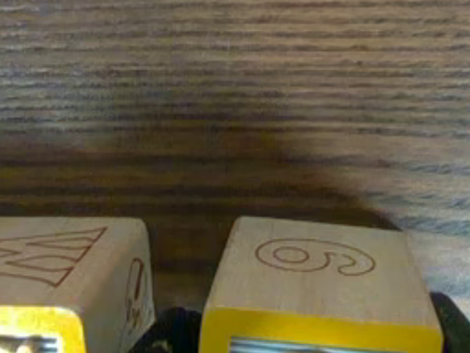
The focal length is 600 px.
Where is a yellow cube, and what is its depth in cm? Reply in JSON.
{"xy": [320, 331], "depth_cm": 7.4}
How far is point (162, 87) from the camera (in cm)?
10.0
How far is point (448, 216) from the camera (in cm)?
10.2
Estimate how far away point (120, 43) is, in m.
0.099
